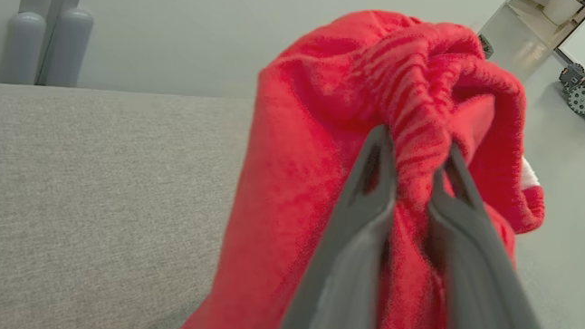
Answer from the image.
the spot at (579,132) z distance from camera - 251.0 centimetres
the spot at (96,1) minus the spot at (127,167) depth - 26.4 centimetres
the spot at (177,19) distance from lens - 68.9 centimetres
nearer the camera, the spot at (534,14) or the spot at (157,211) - The spot at (157,211)
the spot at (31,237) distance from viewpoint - 28.5 centimetres
